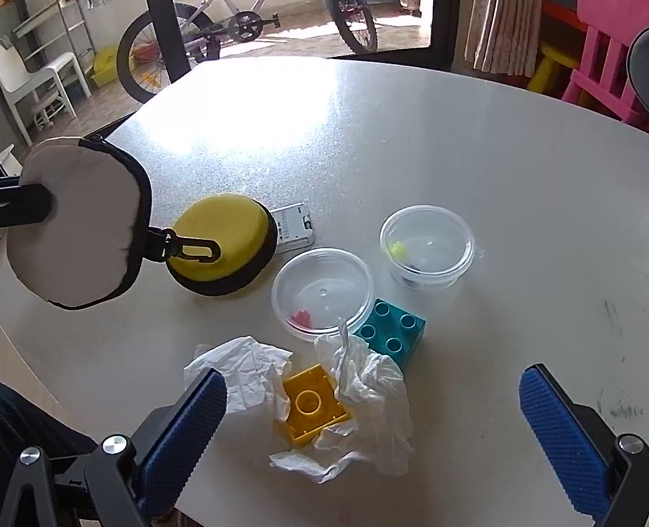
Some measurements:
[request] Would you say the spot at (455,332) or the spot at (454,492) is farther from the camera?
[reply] spot at (455,332)
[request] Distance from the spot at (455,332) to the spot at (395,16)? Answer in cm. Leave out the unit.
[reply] 256.3
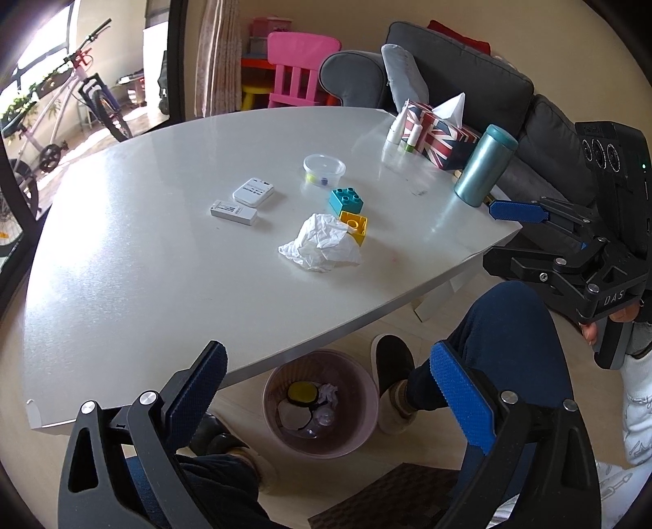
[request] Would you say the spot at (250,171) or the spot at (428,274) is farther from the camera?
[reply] spot at (250,171)
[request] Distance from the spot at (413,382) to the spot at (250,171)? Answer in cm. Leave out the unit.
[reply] 48.1
